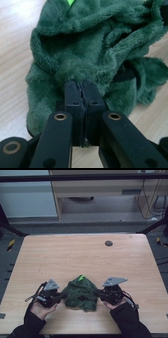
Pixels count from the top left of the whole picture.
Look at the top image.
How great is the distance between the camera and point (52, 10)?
0.107m

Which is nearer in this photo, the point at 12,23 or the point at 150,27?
the point at 150,27

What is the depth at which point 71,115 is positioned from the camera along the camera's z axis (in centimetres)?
7.2

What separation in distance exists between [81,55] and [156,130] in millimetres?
131

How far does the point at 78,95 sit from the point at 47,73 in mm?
42

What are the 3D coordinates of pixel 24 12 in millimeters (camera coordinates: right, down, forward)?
(-95, -114, 228)

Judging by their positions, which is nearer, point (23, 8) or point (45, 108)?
point (45, 108)

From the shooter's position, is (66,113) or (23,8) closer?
(66,113)

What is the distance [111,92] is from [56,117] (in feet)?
0.251

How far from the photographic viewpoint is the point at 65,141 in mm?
56

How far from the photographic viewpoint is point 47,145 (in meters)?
0.053

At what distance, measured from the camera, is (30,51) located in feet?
0.642

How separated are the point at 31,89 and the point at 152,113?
151 millimetres

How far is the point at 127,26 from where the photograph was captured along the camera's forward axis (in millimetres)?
137

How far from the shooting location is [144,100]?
0.612 feet

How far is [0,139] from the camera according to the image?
0.453ft

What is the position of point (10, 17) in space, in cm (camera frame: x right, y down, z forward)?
(-11.1, -10.2, 21.7)
